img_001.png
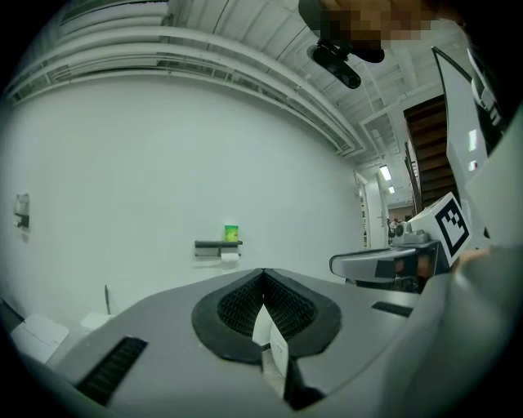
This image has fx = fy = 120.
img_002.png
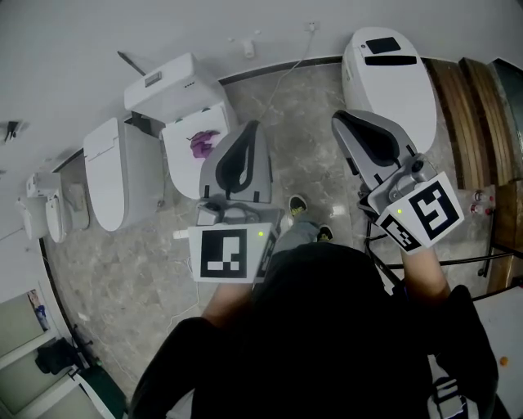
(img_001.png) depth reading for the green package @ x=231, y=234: 75cm
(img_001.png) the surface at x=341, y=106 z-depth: 132cm
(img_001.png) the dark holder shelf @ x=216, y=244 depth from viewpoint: 69cm
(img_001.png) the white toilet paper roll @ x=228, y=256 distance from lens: 71cm
